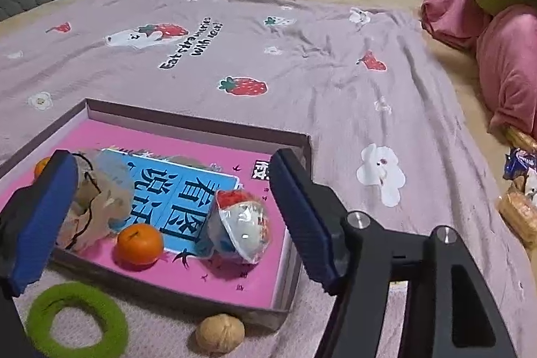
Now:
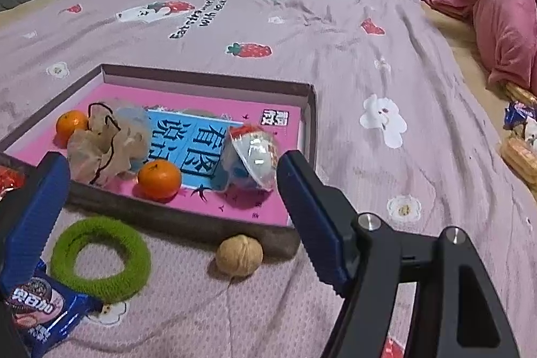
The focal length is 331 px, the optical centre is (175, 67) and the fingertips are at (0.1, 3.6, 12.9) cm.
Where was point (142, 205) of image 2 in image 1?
[120, 275]
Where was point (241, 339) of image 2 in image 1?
out of view
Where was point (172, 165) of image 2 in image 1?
[154, 228]
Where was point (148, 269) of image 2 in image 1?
[125, 339]
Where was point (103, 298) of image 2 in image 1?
out of view
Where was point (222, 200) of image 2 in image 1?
[206, 268]
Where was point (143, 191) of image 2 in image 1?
[122, 257]
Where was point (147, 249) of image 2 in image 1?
[126, 319]
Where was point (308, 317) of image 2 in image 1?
out of view
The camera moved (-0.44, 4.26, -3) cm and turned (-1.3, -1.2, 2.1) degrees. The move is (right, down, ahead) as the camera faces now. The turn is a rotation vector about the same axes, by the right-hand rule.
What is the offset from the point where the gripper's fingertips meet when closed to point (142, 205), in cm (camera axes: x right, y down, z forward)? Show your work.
Same point in image 1: (120, 275)
Lens distortion: too large to triangulate
Depth by eye ≈ 23.4 cm
Right of the camera ≈ -2.5 cm
Down from the camera ≈ 10.4 cm
Offset = (right, down, depth) - fingertips = (-2.5, 10.4, 23.4) - (0.1, 3.6, 12.9) = (-2.6, 6.8, 10.5) cm
Would closing now pinch that exact spot? no
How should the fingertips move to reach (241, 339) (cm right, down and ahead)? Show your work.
Same point in image 1: out of view, so can't triangulate
Depth by eye ≈ 15.4 cm
Right of the camera ≈ 4.1 cm
Down from the camera ≈ 17.3 cm
Offset = (right, down, depth) - fingertips = (4.1, 17.3, 15.4) - (0.1, 3.6, 12.9) = (4.0, 13.7, 2.5) cm
Would closing now pinch that exact spot? no
